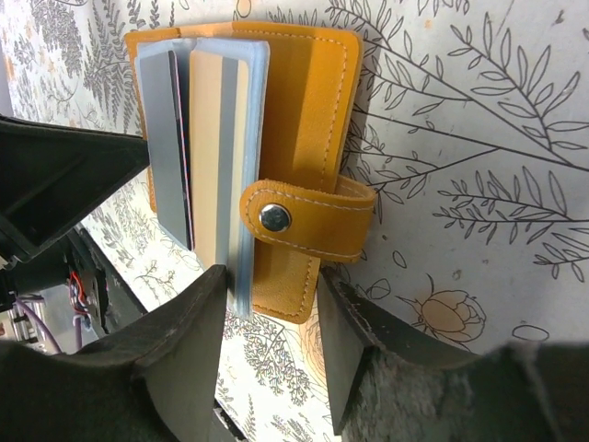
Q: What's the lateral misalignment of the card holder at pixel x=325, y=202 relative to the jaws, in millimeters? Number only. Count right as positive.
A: +16
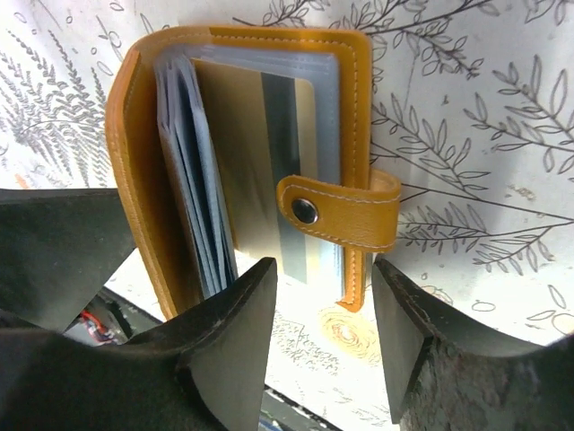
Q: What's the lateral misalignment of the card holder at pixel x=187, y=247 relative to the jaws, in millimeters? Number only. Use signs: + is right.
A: -49
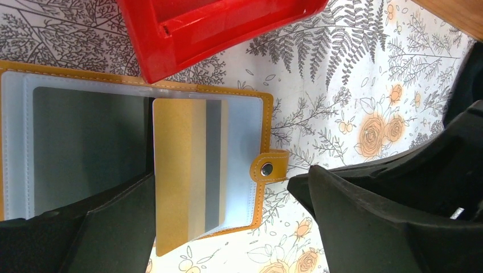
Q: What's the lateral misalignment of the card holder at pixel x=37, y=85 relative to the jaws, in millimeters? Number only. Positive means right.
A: -94
